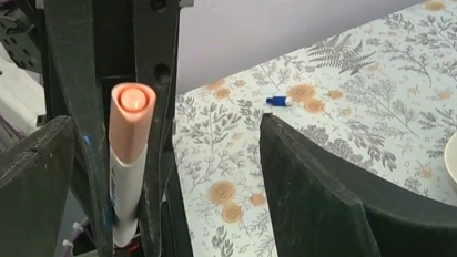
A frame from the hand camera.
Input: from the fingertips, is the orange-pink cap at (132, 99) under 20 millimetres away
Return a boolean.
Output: False
